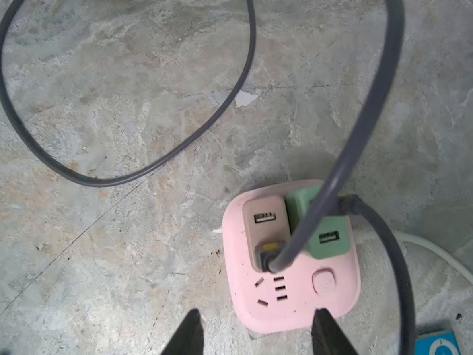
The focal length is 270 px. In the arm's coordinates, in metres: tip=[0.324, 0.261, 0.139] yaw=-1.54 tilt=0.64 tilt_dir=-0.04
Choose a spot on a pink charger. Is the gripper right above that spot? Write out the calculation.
Pink charger: pixel (276, 301)
Going straight down, the gripper lands at: (247, 270)
Offset right in the image ≈ 0.022 m
Offset up in the image ≈ -0.021 m
Image right, in the arm's axes = (cos(yaw), sin(yaw)) = (cos(-1.54), sin(-1.54)) = (0.031, -1.000)
Image up, in the arm's axes = (-sin(yaw), cos(yaw)) = (1.000, 0.031)
Move = offset right · image right + offset up · image up = 0.022 · (0.031, -1.000) + (-0.021) · (1.000, 0.031) = (-0.020, -0.023) m
Goal = tip + move = (0.324, 0.261) + (-0.020, -0.023) = (0.304, 0.238) m
Length of the move = √((-0.020)² + (-0.023)²) = 0.030 m
Lined up (within 0.02 m)? 0.030 ≥ 0.02, so no
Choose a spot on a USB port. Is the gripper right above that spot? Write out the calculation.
USB port: pixel (333, 236)
Going straight down, the gripper lands at: (247, 270)
Offset right in the image ≈ 0.052 m
Offset up in the image ≈ 0.025 m
Image right, in the arm's axes = (cos(yaw), sin(yaw)) = (cos(-1.54), sin(-1.54)) = (0.031, -1.000)
Image up, in the arm's axes = (-sin(yaw), cos(yaw)) = (1.000, 0.031)
Move = offset right · image right + offset up · image up = 0.052 · (0.031, -1.000) + 0.025 · (1.000, 0.031) = (0.027, -0.051) m
Goal = tip + move = (0.324, 0.261) + (0.027, -0.051) = (0.351, 0.210) m
Length of the move = √(0.027² + (-0.051)²) = 0.058 m
Lined up (within 0.02 m)? 0.058 ≥ 0.02, so no
